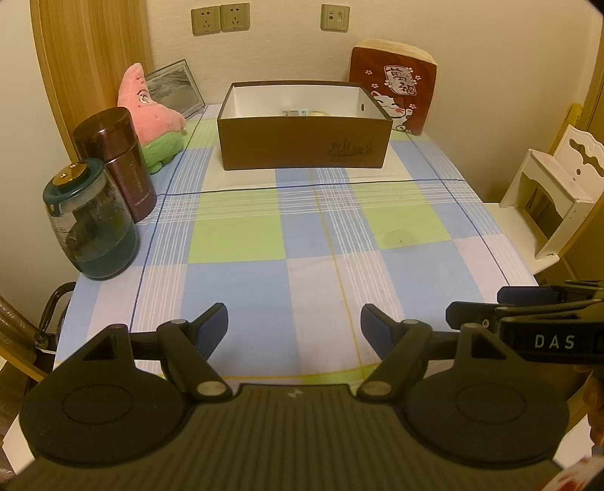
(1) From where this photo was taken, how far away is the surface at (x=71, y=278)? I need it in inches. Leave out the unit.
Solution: 19.1
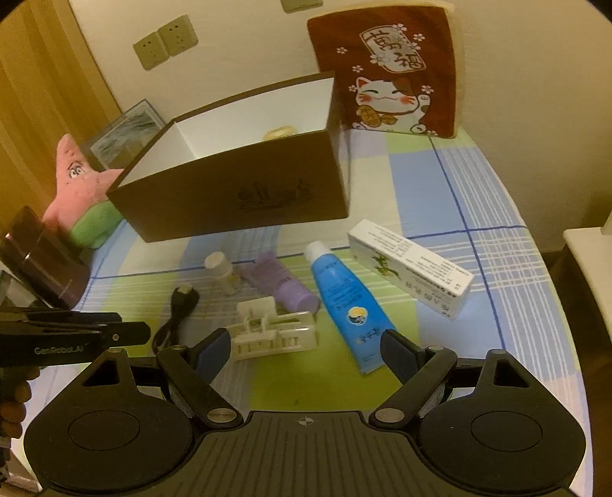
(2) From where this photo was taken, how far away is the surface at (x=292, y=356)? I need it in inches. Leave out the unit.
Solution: 9.8
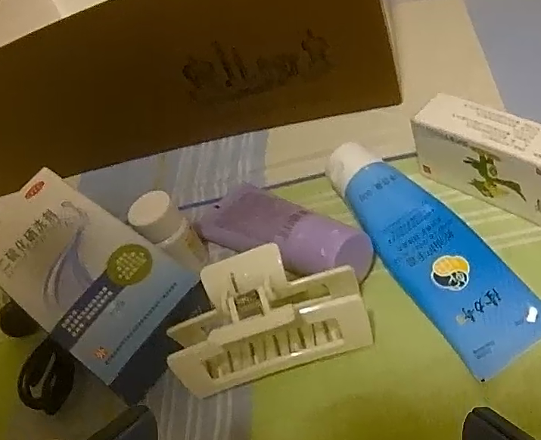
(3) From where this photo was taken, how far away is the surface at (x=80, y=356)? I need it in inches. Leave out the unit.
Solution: 9.3
